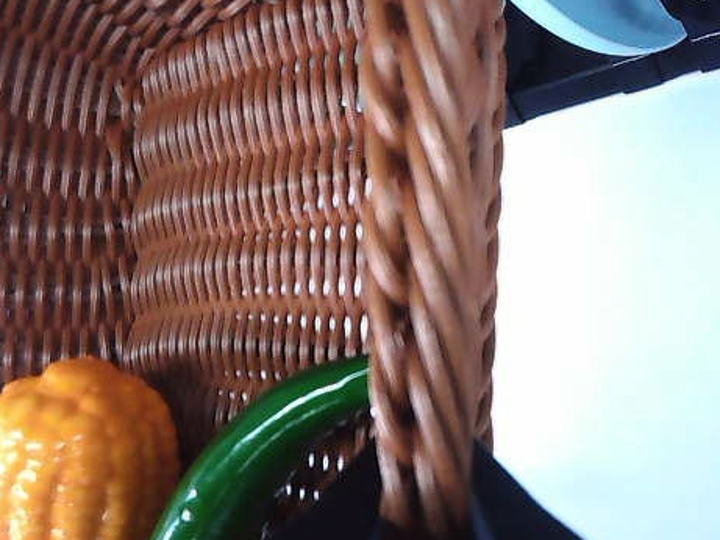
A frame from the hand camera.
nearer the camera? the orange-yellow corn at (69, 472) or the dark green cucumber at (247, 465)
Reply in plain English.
Should be the dark green cucumber.
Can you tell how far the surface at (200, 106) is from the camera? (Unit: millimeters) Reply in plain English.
Estimated at 223 millimetres.
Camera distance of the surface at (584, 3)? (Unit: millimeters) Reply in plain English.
The camera is 370 millimetres from the surface at (584, 3).
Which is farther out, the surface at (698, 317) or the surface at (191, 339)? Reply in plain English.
I think the surface at (698, 317).
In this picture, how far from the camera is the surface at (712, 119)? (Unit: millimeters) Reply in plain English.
Looks like 387 millimetres.
